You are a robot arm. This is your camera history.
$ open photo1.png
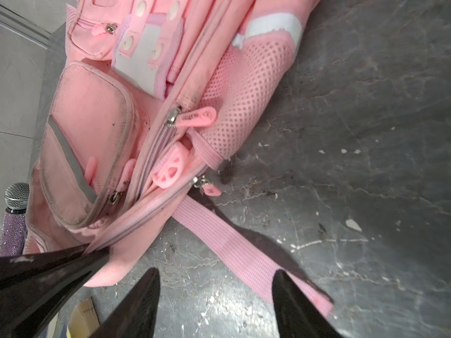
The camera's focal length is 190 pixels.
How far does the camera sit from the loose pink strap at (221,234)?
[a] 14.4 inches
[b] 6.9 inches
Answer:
b
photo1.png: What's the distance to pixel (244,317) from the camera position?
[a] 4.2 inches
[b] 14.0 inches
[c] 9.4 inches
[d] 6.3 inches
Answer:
d
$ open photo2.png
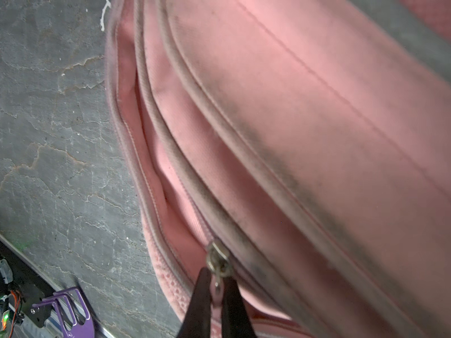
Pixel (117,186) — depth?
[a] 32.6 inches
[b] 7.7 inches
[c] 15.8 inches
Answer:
b
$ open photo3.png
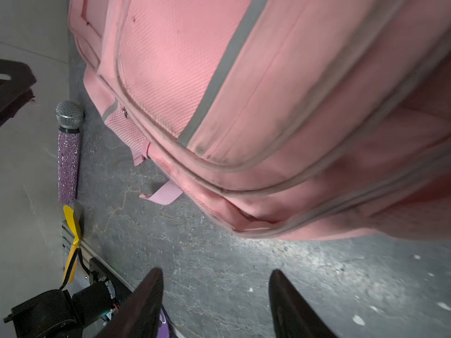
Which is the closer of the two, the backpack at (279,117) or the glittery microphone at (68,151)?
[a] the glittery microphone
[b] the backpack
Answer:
b
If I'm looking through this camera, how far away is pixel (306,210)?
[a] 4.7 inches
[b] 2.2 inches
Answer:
a
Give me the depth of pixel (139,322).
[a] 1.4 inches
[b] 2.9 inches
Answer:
b
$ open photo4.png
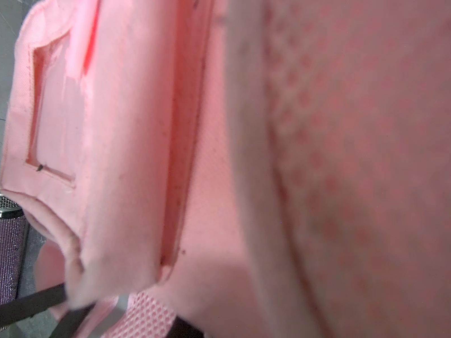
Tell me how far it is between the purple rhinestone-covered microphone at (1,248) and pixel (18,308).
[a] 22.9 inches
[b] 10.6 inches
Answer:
b
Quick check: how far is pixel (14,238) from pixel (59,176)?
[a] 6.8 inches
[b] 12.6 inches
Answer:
b
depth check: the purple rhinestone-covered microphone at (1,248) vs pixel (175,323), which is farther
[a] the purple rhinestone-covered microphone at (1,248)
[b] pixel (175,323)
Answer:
a
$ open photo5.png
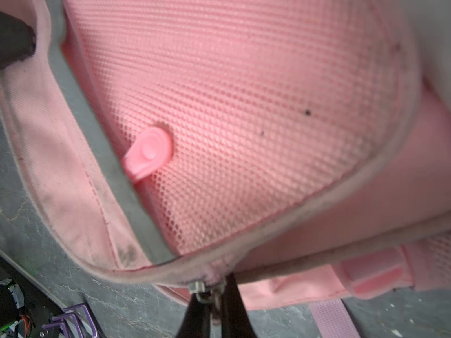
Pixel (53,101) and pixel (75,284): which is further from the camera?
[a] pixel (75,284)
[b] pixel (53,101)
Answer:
a
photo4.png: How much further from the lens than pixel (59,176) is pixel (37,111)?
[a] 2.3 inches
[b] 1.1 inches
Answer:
b
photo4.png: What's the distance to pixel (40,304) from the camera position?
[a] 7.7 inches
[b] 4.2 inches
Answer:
b
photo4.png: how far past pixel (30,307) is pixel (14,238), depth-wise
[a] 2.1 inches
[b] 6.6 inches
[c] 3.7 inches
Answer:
b
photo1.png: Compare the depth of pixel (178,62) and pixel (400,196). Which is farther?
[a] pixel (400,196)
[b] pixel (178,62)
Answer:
b
